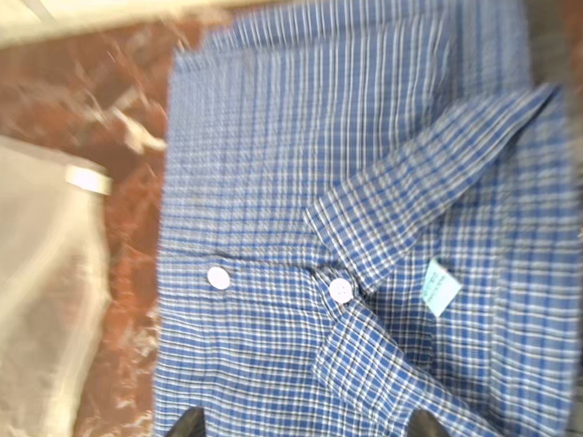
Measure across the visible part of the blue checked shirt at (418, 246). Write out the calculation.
Real span ~ 23.1 cm
Edge pixels: (160, 248), (579, 246)
Apparent span = sqrt((579 - 160)**2 + (248 - 246)**2) = 419 px
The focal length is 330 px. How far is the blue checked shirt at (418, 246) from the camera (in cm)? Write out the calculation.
Depth = focal length * real span / apparent span = 330 * 23.1 / 419 = 18.2 cm
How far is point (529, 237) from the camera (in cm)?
14.7
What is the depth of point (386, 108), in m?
0.18
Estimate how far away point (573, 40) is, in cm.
21.0
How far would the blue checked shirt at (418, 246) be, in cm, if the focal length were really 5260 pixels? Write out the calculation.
Depth = focal length * real span / apparent span = 5260 * 23.1 / 419 = 290.0 cm
